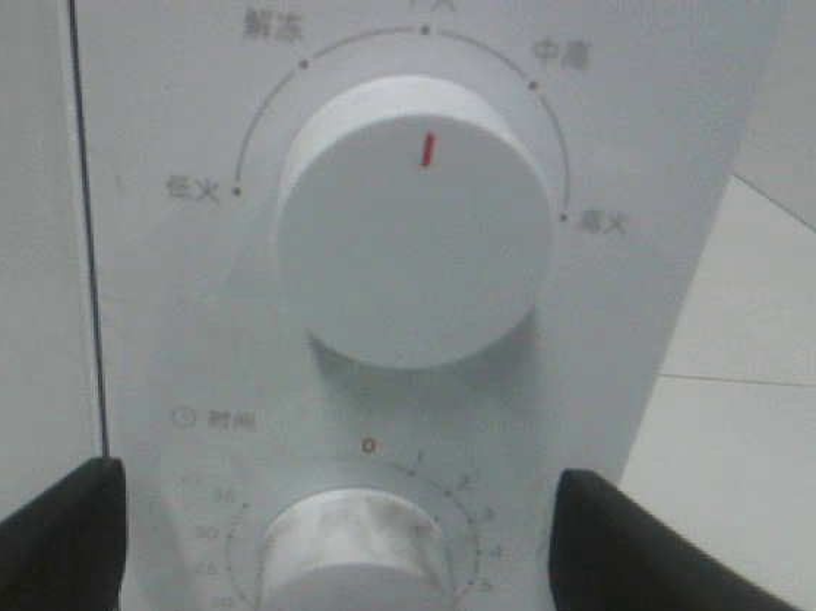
Prompt: Would a ruler show the power knob located at [414, 241] as wider than 60 millimetres?
Response: nope

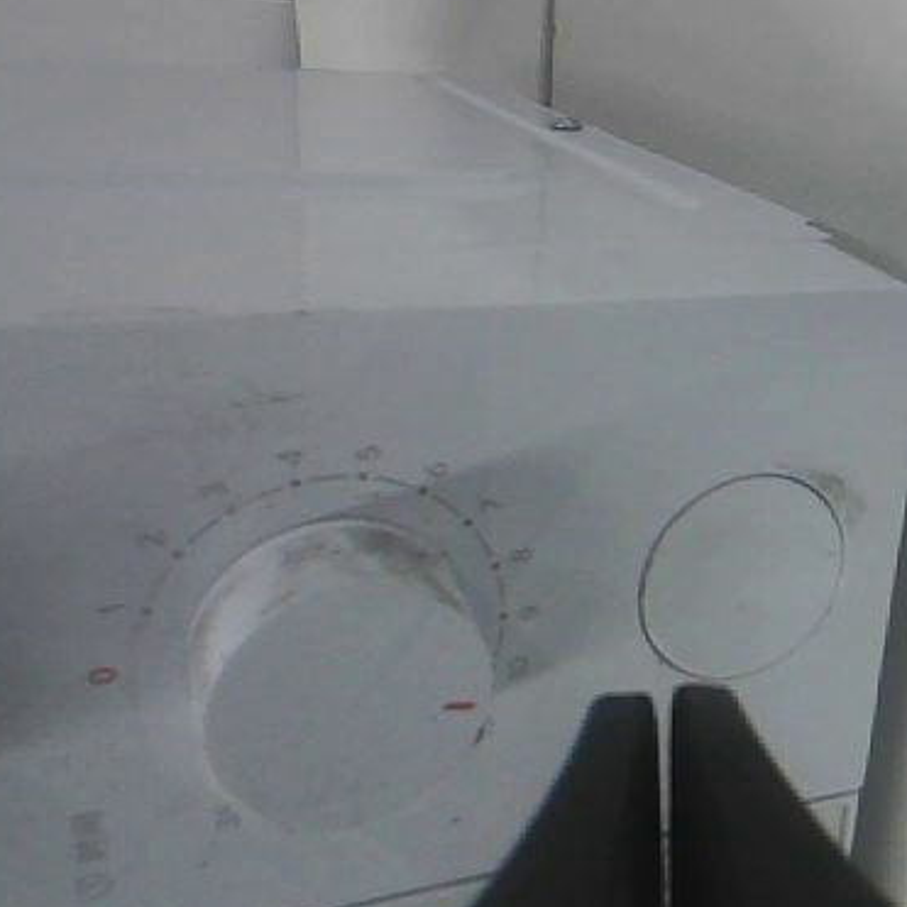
Prompt: Would a ruler show the button as wider than 22 millimetres?
Response: yep

